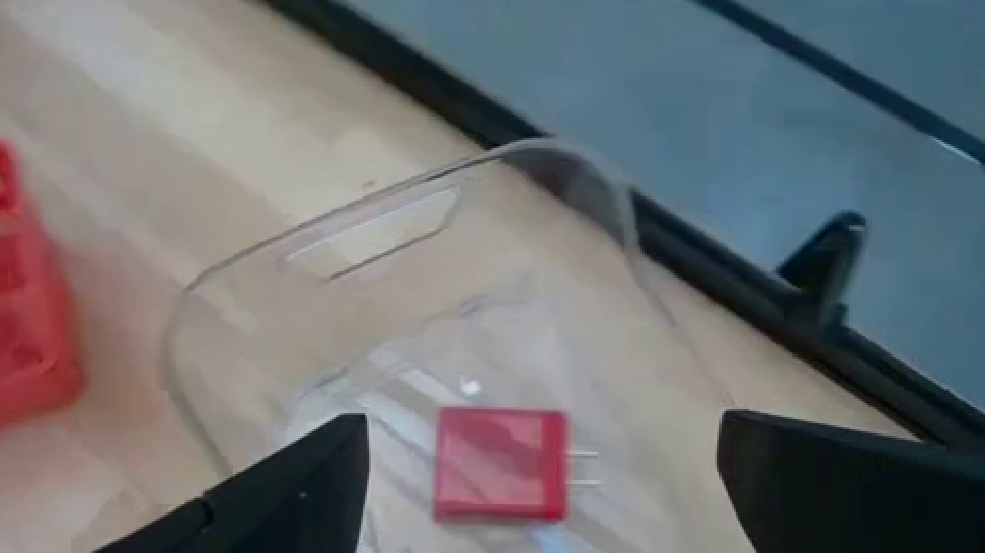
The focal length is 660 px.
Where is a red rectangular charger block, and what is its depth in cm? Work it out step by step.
Pixel: (503, 444)
Edges: (437, 462), (567, 464)
Size in the image = √((567 - 437)² + (464 - 462)²) = 130 px
True size ≈ 5.5 cm
Depth = focal length × true size / size in the image = 660 × 5.5 / 130 = 27.9 cm
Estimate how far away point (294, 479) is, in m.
0.079
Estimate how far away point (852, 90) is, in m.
1.593
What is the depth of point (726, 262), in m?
0.338
